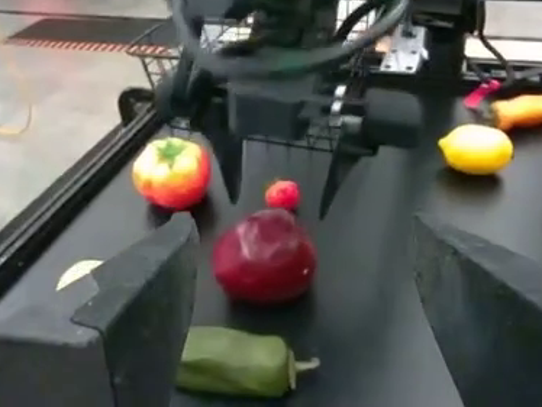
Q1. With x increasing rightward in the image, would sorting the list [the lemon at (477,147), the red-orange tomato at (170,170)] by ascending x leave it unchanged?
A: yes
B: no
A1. B

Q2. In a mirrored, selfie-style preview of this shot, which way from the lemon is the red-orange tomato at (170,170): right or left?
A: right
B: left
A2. A

